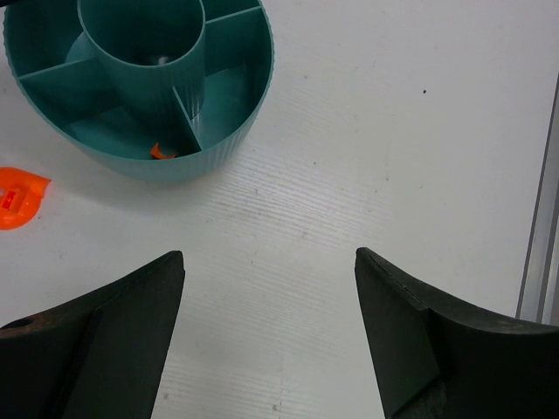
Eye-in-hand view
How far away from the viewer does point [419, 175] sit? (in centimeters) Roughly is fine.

about 34 centimeters

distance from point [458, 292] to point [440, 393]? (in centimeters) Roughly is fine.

about 31 centimeters

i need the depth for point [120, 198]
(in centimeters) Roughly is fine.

about 28 centimeters

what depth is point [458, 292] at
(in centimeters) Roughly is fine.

about 34 centimeters

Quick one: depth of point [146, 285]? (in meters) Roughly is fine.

about 0.11 meters

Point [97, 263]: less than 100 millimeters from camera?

no

